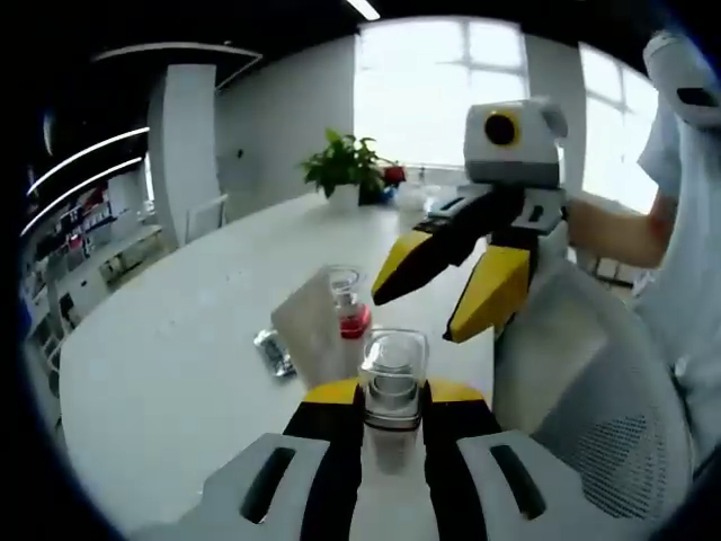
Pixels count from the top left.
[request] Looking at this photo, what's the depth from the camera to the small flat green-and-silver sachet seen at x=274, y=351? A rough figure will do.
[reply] About 32 cm.
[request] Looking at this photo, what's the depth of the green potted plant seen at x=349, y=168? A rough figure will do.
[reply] About 87 cm.
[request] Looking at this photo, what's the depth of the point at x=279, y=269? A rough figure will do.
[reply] About 56 cm.
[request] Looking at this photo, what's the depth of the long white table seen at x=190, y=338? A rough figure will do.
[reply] About 33 cm.
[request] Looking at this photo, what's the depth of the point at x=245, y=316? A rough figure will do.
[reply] About 39 cm.
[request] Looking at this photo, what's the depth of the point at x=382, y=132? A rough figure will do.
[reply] About 205 cm.
